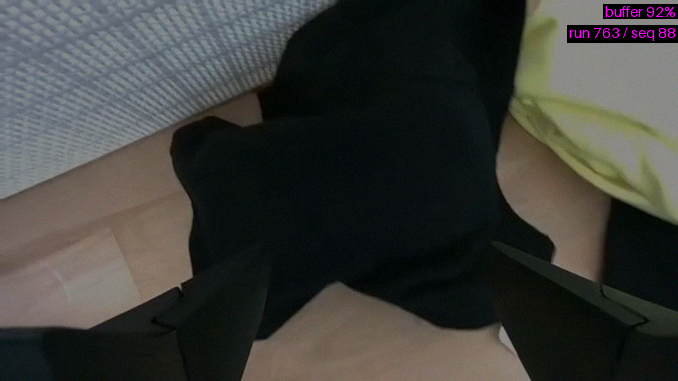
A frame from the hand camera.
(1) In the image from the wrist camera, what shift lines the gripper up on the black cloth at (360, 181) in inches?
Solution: left 0.1 and up 0.3
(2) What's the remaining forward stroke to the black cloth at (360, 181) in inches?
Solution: 1.9
